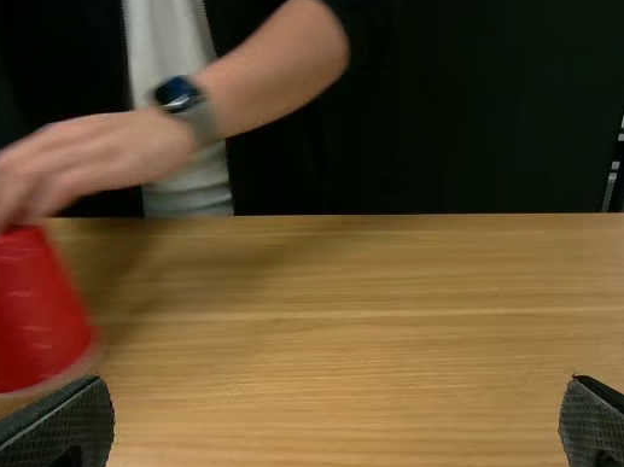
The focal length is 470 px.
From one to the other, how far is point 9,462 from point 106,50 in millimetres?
605

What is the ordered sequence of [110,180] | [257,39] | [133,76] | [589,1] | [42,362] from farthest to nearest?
1. [589,1]
2. [133,76]
3. [257,39]
4. [110,180]
5. [42,362]

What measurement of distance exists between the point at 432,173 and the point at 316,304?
461 mm

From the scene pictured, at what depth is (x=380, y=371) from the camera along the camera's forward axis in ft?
1.19

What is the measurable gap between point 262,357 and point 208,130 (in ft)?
0.66

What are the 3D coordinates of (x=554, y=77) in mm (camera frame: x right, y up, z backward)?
(401, 258, -751)

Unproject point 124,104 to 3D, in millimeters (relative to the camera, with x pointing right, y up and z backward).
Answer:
(-239, 166, -607)

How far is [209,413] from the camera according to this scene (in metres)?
0.33

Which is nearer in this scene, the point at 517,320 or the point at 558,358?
the point at 558,358

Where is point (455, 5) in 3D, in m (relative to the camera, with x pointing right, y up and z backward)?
(0.224, 0.356, -0.714)

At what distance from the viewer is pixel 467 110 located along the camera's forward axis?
776 millimetres

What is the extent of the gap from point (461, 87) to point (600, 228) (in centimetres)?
32.0

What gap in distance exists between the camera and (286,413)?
327mm

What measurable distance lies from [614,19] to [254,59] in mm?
631

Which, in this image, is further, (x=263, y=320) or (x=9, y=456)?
(x=263, y=320)

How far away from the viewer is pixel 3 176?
32.3 centimetres

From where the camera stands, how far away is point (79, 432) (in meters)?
0.09

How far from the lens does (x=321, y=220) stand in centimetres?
62.8

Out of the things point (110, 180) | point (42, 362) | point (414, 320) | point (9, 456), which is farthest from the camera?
point (414, 320)

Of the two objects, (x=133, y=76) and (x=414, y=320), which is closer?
(x=414, y=320)

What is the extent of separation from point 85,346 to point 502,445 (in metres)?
0.29

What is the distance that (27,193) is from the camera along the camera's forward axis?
0.33m

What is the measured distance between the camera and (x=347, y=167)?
0.79 m
